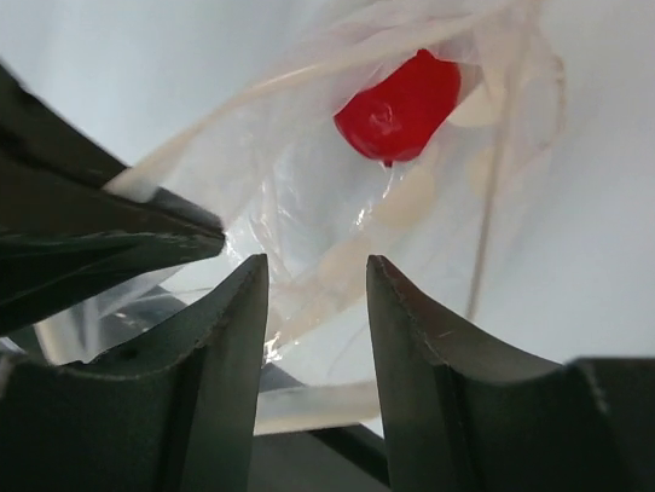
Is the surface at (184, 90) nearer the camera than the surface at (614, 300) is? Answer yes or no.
No
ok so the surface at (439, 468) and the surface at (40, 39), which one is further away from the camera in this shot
surface at (40, 39)
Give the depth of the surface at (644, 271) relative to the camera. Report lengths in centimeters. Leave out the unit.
26.9
